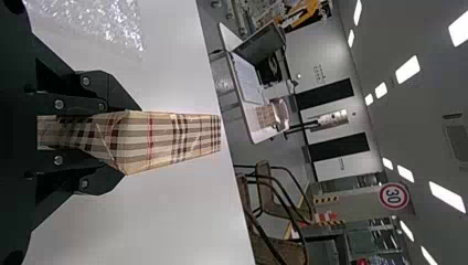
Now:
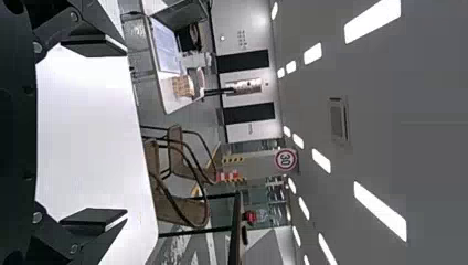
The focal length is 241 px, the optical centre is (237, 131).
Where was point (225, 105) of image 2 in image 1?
[310, 141]
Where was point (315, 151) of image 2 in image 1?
[433, 185]
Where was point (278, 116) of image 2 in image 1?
[373, 147]
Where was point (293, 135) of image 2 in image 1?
[396, 167]
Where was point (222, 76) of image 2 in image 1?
[303, 113]
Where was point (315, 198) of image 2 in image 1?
[446, 247]
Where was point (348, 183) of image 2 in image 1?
out of view
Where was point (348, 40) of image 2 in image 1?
[457, 42]
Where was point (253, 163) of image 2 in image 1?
[351, 203]
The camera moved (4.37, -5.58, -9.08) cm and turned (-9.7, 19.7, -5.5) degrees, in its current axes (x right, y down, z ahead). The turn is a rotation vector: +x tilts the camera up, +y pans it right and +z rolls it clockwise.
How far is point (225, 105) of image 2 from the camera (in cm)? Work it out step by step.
Match in image 1: (310, 141)
Lens distortion: small
With the camera's turn undone = (310, 141) rotated by (9.7, -19.7, 5.5) degrees = (226, 103)
Shift in y = 103 - 105 = -2 px, too small to triangulate
Depth ≈ 951.7 cm
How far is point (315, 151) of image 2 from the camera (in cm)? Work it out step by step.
Match in image 1: (433, 185)
Lens distortion: small
With the camera's turn undone = (433, 185) rotated by (9.7, -19.7, 5.5) degrees = (316, 149)
Shift in y = 149 - 151 = -2 px, too small to triangulate
Depth ≈ 586.2 cm
